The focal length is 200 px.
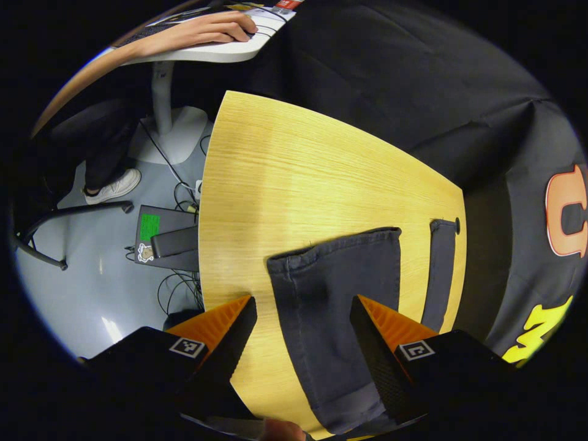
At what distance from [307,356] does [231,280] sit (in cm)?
12.5

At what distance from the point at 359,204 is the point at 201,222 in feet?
0.543

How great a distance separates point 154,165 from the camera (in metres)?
0.651

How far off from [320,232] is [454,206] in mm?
483

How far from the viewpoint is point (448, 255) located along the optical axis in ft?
1.115

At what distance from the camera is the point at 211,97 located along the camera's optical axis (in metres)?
0.619

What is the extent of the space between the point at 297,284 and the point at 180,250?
1.055 ft

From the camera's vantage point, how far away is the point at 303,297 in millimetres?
164

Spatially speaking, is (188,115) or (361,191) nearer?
(361,191)

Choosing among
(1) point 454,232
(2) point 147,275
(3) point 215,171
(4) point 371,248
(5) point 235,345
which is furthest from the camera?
(2) point 147,275

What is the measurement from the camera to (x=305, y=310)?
164 mm

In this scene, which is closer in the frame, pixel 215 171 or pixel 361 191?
pixel 215 171

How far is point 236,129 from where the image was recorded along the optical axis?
0.153 m

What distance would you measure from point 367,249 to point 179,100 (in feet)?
3.185

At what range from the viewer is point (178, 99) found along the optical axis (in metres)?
0.597

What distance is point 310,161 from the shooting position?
188mm

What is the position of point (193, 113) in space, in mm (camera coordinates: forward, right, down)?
(701, -480, -563)

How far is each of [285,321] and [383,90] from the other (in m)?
0.734

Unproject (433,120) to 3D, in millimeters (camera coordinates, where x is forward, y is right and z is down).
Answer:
(467, 475, -404)

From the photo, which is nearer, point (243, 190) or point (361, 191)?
point (243, 190)

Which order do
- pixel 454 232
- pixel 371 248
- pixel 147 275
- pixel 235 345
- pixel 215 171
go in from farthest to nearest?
1. pixel 147 275
2. pixel 454 232
3. pixel 371 248
4. pixel 215 171
5. pixel 235 345

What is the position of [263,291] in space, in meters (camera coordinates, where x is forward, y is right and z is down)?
(0.149, -0.026, 0.066)

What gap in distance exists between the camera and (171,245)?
0.356 meters
